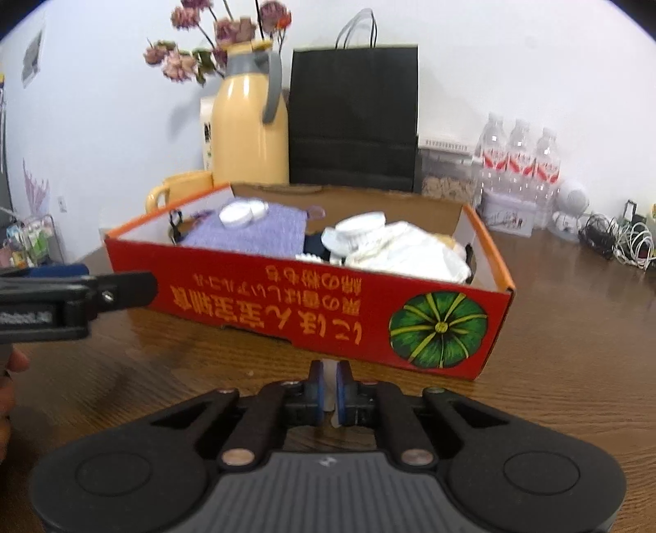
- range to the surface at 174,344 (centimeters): 21
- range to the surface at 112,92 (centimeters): 70
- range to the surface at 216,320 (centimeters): 22
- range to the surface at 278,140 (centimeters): 46
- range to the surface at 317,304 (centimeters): 19
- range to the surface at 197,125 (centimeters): 70
